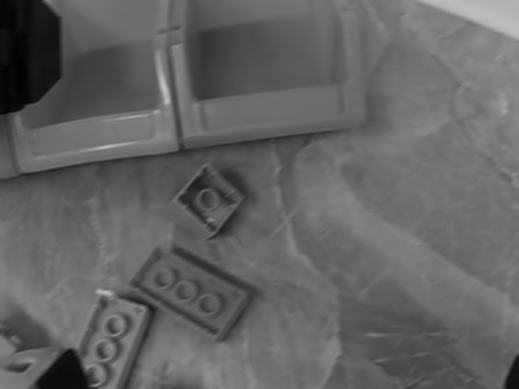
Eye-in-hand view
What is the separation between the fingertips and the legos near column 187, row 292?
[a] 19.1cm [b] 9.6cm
a
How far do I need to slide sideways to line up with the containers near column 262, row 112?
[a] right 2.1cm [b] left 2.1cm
b
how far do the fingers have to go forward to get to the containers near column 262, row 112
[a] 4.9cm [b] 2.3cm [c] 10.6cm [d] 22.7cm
d
